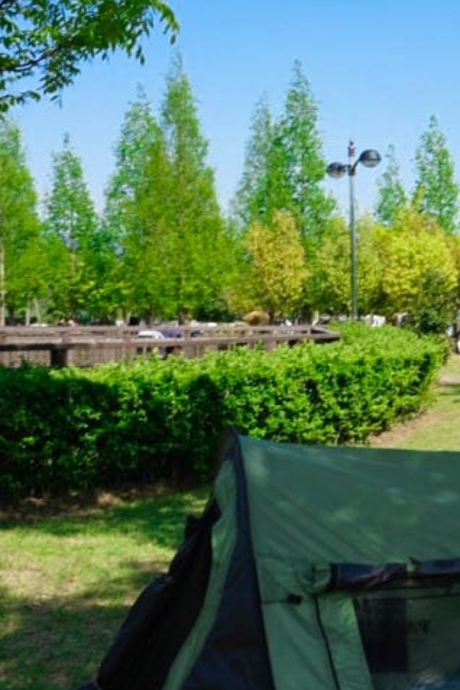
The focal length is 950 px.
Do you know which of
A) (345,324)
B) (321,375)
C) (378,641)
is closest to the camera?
(378,641)

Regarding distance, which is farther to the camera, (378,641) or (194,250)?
(194,250)

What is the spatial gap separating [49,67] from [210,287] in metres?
35.5

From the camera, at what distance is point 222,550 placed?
3.45 m

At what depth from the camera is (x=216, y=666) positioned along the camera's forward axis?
3169 mm

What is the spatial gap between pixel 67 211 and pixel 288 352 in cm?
3622

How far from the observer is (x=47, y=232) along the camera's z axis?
46951 millimetres

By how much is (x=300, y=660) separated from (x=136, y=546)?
5.70 m

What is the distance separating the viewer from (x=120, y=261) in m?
45.8

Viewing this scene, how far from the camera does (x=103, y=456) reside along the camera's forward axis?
10.5m

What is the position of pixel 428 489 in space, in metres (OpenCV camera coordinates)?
(0.77, 0.56, 3.60)

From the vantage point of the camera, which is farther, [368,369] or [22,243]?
[22,243]

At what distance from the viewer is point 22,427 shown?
9617mm

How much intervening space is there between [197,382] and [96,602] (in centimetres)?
452

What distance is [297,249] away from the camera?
41709 millimetres

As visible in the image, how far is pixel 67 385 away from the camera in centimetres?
992

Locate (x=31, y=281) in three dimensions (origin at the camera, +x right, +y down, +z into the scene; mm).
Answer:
(-8724, -2795, 43003)

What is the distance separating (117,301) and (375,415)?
31579 millimetres

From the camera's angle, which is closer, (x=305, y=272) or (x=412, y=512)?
(x=412, y=512)

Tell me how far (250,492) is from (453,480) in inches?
34.1

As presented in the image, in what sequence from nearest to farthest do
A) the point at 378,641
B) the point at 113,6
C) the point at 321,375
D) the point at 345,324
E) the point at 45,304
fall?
1. the point at 378,641
2. the point at 113,6
3. the point at 321,375
4. the point at 345,324
5. the point at 45,304

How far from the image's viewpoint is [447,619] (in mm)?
3308

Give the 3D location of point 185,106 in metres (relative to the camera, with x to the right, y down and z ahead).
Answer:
(-2.07, -11.59, 46.66)
